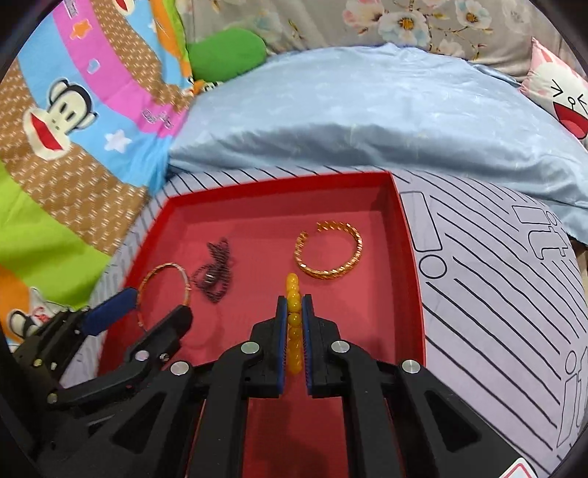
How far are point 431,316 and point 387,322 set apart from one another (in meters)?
0.037

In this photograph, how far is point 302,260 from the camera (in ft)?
0.657

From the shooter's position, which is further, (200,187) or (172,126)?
(172,126)

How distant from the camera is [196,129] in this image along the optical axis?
0.382 metres

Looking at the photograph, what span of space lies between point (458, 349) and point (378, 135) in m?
0.264

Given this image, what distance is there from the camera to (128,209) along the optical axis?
32.9cm

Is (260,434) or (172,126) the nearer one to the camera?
(260,434)

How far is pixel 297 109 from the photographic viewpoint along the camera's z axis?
1.078 feet

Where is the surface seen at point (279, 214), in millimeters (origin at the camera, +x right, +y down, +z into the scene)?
(-16, -34, 233)

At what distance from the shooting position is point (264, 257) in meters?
0.211

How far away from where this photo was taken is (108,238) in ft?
1.000

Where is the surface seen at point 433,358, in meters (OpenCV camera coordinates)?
(0.099, 0.080, 0.127)

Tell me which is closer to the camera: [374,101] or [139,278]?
[139,278]

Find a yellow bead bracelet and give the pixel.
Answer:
(294, 324)

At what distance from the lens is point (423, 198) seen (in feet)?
0.694

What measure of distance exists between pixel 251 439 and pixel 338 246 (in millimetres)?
176

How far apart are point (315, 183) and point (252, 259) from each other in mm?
92

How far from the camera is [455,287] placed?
0.499ft
